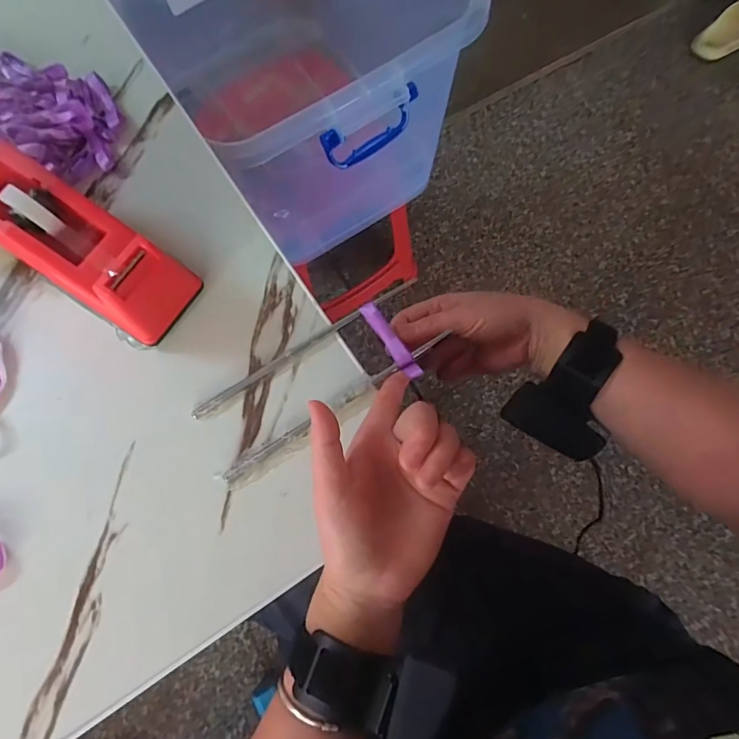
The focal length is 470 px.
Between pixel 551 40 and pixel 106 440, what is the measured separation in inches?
60.17

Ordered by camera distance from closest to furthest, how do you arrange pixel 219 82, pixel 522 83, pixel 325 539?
pixel 325 539 < pixel 219 82 < pixel 522 83

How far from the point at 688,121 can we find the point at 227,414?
1.365 metres

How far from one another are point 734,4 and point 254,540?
5.433 ft

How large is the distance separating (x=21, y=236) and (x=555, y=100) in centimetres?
129.4

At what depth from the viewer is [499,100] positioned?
4.036 ft

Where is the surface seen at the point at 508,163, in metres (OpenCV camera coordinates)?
(0.346, -0.513, 1.184)

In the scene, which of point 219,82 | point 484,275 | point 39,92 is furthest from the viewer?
point 484,275

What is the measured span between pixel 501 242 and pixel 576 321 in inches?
33.12

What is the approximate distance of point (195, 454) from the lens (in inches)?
12.67

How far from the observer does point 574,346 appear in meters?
0.338

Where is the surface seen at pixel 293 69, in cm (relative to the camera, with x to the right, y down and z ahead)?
(-11.9, -47.1, 74.7)

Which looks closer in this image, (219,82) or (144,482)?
(144,482)

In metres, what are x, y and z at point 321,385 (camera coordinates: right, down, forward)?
(-0.033, 0.011, 0.332)

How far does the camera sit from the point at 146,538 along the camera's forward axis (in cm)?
30.7

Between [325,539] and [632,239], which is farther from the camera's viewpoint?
[632,239]

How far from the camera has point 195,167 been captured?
0.390 meters

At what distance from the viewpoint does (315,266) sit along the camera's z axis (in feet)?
3.641

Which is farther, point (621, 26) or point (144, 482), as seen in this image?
point (621, 26)

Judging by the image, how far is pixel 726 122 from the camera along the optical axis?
115.6 cm

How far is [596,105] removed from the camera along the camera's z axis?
1203 millimetres

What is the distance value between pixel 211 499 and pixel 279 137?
1.075 ft

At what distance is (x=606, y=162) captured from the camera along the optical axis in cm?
116.2
